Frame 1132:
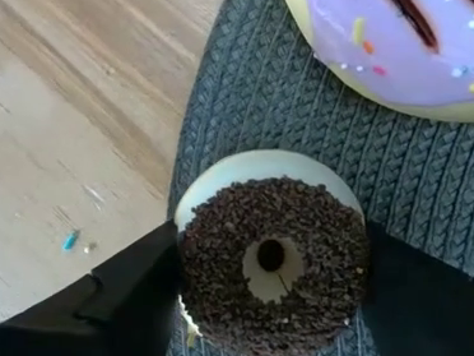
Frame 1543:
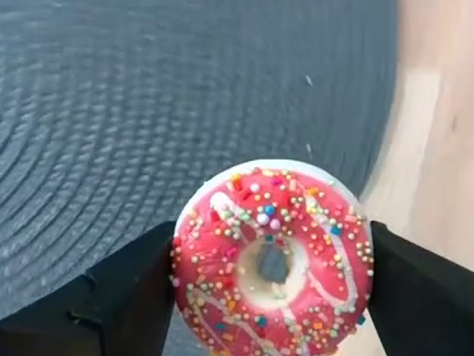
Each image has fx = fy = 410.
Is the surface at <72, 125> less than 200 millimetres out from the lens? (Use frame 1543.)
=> Yes.
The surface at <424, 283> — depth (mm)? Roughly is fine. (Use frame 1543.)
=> 75 millimetres.
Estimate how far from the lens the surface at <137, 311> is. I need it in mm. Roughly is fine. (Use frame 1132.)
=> 68 millimetres.
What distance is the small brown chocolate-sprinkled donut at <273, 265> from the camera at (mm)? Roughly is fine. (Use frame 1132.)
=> 93 millimetres.
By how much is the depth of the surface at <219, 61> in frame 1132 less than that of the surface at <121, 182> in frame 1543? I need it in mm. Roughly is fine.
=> 43 millimetres.
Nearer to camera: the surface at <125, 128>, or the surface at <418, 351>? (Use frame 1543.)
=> The surface at <418, 351>.
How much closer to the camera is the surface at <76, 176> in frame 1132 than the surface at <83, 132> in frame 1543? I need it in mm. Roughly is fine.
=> 27 millimetres.
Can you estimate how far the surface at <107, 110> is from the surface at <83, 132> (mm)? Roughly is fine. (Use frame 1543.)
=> 11 millimetres.
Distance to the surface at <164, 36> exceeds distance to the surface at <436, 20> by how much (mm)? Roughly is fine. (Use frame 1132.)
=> 39 millimetres.
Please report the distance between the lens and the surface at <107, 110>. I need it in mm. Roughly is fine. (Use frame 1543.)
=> 145 millimetres.
